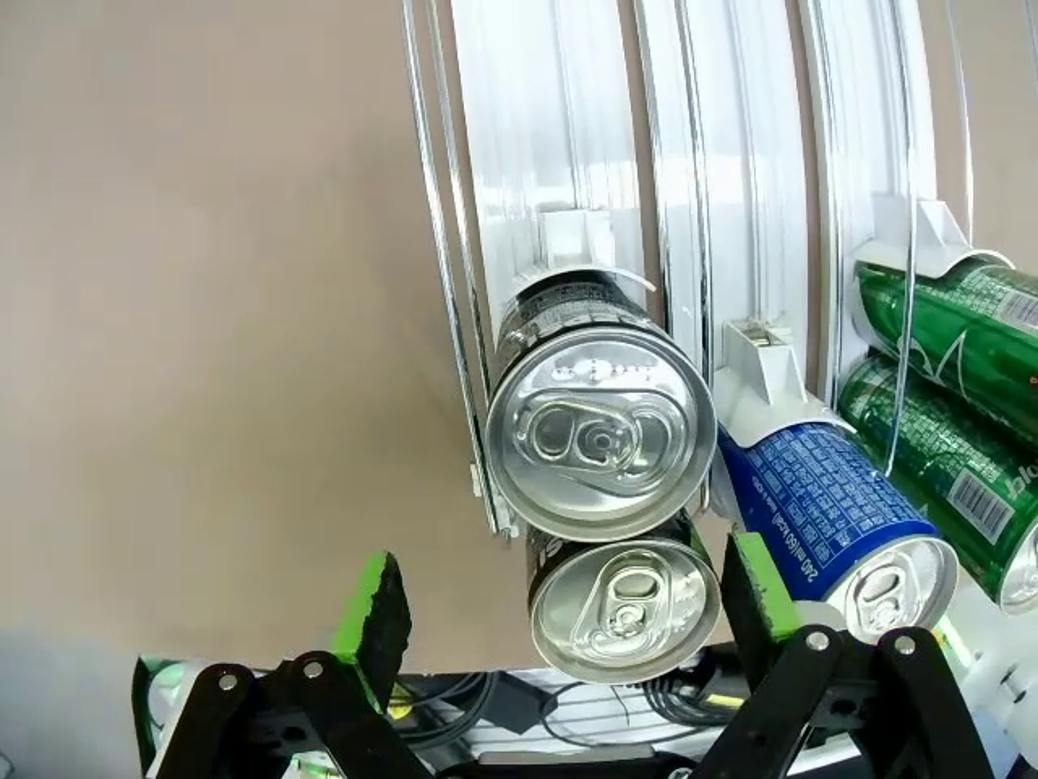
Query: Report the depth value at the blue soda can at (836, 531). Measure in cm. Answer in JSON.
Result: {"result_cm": 13.7}
